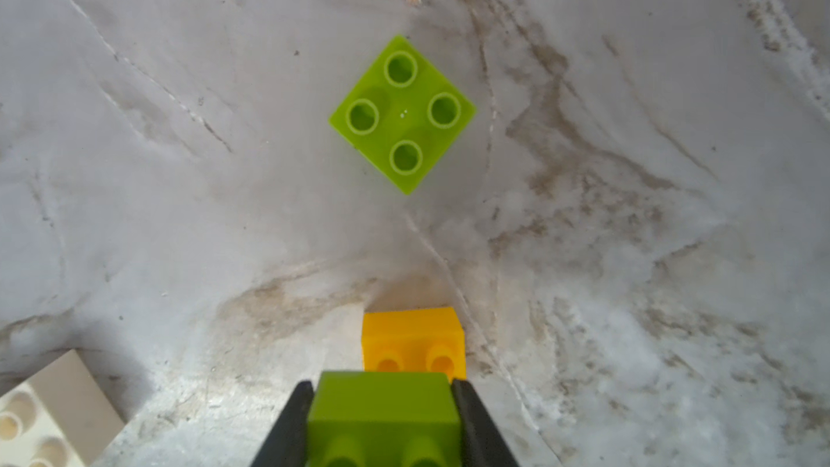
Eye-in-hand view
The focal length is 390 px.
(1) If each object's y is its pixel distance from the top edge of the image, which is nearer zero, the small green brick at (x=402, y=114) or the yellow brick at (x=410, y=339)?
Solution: the small green brick
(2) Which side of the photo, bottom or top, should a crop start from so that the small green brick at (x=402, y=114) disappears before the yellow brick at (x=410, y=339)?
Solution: top
